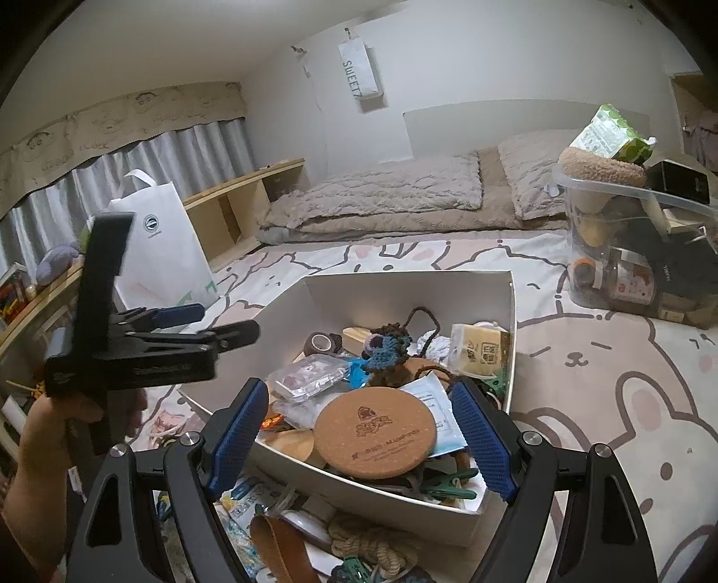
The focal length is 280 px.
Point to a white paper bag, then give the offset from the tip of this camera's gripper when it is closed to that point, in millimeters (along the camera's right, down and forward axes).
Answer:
(162, 251), offset (-477, -173, 396)

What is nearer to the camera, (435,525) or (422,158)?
(435,525)

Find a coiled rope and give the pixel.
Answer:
(373, 545)

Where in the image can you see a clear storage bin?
[637,251]

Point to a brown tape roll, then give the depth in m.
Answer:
[320, 343], 0.405 m

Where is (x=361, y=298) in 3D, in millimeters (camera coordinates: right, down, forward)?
(-1, -14, 400)

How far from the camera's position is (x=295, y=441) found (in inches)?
9.34

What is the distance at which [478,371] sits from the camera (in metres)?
0.26

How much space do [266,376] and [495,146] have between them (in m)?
1.13

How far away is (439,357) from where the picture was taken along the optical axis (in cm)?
31.1

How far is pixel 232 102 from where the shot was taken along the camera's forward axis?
109.3 cm

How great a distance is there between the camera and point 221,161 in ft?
3.71

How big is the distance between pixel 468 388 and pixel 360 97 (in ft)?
3.99

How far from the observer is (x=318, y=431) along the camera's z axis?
7.94 inches

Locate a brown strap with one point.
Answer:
[278,552]

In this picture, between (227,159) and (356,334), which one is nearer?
(356,334)

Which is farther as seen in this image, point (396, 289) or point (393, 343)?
point (396, 289)

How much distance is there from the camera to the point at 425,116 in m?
0.94

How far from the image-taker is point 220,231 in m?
1.16

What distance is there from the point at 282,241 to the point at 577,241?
94.6cm

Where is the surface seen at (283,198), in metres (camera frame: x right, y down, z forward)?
(-0.353, -0.499, 1.153)

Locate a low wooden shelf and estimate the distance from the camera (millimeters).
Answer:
[242, 211], 1162 millimeters

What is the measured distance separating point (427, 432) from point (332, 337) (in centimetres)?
25.3
